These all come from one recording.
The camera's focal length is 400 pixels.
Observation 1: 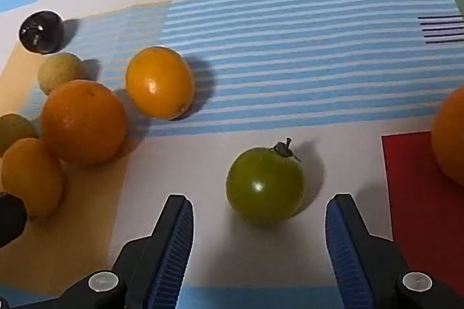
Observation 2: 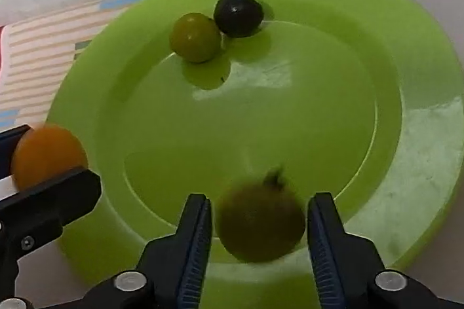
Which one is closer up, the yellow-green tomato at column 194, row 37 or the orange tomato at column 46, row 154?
orange tomato
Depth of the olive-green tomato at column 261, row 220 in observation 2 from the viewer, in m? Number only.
0.110
